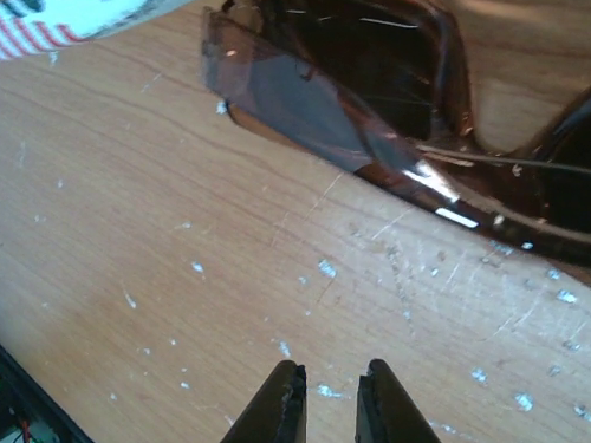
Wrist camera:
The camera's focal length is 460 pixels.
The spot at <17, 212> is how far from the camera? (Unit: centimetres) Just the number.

30.0

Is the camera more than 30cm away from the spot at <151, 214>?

No.

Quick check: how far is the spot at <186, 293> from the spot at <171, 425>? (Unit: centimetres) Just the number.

11.2

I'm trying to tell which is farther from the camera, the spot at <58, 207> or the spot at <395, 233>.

spot at <58, 207>

